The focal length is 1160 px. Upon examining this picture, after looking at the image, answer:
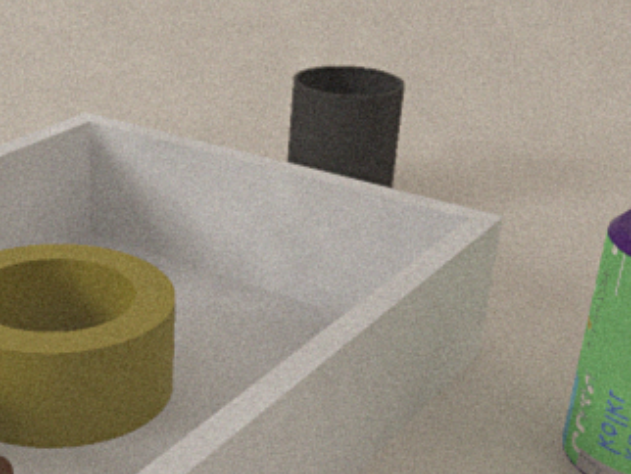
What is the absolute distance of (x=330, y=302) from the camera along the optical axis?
2.082 ft

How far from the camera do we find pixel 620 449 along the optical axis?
0.494 m

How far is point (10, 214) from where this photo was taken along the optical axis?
63.4 centimetres

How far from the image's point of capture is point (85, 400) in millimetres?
488

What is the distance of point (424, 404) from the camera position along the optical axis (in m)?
0.557

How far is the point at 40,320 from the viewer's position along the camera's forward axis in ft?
1.865

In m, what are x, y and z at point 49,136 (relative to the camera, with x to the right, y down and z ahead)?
(-0.150, -0.058, 0.650)

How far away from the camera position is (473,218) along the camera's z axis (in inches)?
22.80

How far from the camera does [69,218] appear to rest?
2.243 feet

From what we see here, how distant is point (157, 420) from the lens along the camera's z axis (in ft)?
1.709
